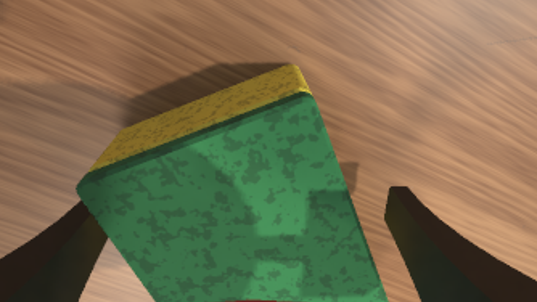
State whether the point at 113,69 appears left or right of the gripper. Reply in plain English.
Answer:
For alignment with the point at 113,69, the direction of travel is left.
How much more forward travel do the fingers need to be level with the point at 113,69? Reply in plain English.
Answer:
Along the tool axis, the point at 113,69 sits beyond the tool tip by 1.4 cm.
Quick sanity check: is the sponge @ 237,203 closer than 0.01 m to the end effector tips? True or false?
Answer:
false
